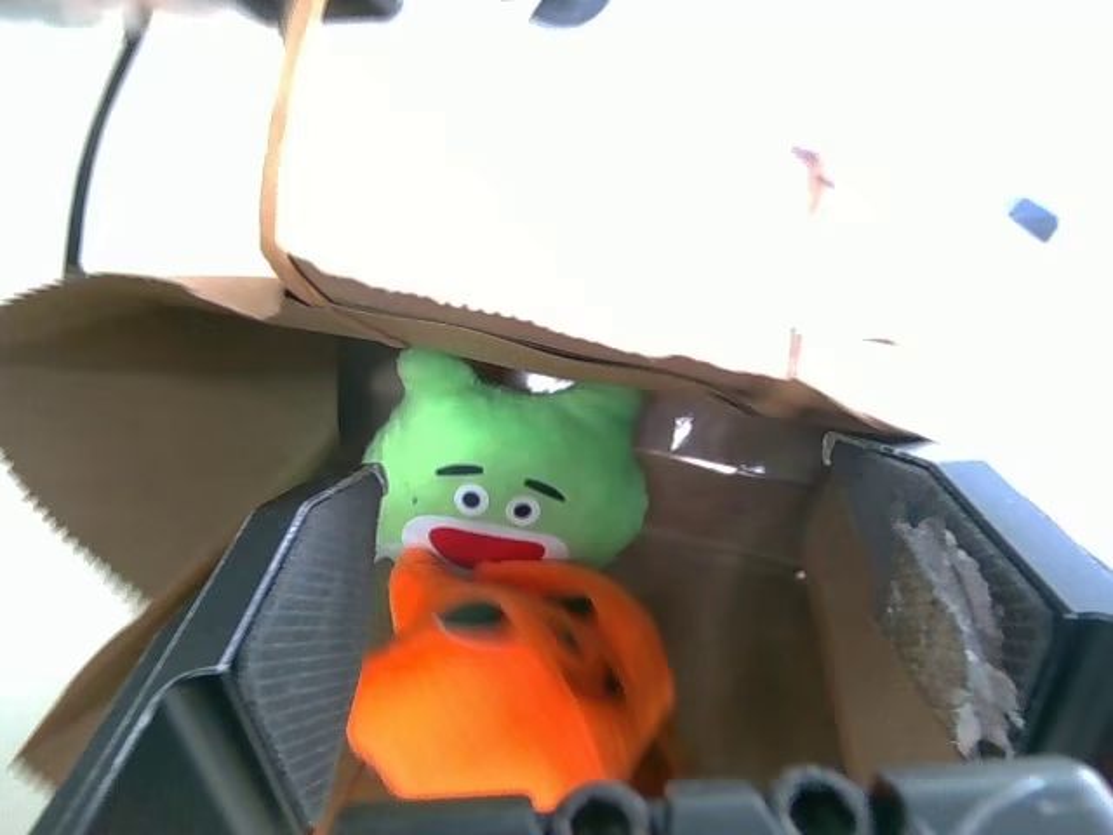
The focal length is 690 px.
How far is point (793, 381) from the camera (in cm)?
9.1
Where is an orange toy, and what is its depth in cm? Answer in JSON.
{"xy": [513, 688], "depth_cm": 14.1}
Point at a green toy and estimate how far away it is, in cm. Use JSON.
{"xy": [508, 479], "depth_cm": 20.1}
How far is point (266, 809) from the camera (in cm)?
6.6
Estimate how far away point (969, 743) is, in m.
0.072
